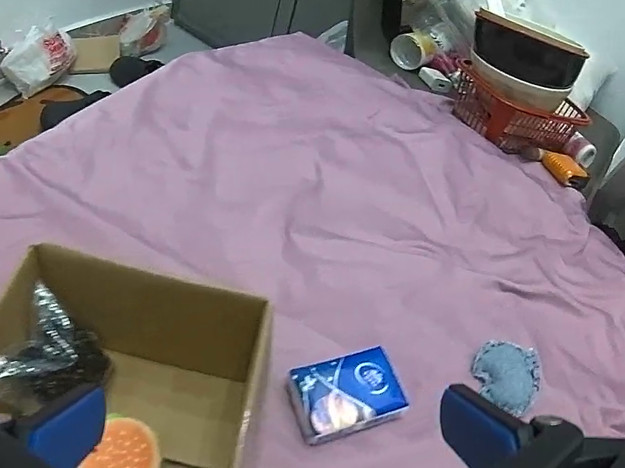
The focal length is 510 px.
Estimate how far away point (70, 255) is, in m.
0.293
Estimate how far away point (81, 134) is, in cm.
48.3
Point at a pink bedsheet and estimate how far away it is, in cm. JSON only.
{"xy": [349, 194], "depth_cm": 49.8}
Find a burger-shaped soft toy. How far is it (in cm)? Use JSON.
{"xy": [123, 461], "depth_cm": 27.1}
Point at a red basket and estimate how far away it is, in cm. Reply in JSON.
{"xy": [521, 112], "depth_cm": 57.7}
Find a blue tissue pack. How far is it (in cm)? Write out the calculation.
Location: (346, 392)
Opposite edges: (294, 410), (398, 377)
Span in pixels = sqrt((398 - 294)^2 + (410 - 377)^2) = 109 px
Actual span: about 7.6 cm
Depth = focal length * actual span / span in pixels = 510 * 7.6 / 109 = 35.6 cm
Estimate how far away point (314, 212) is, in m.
0.474
